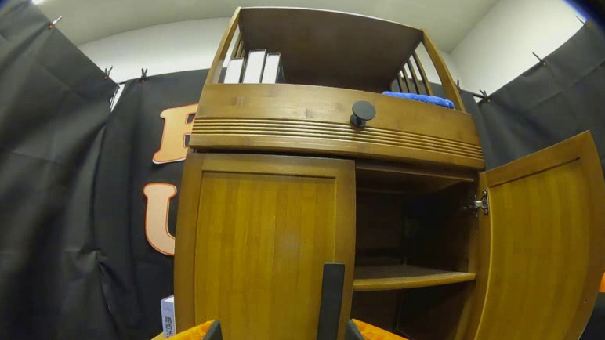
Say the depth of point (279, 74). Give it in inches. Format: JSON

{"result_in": 22.0}

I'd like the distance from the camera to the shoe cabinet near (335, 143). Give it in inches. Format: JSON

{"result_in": 15.4}

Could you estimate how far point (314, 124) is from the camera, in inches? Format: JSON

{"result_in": 15.8}

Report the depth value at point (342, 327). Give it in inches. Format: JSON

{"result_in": 11.6}

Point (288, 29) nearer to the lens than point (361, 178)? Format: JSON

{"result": false}

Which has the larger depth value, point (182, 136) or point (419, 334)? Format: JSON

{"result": "point (182, 136)"}

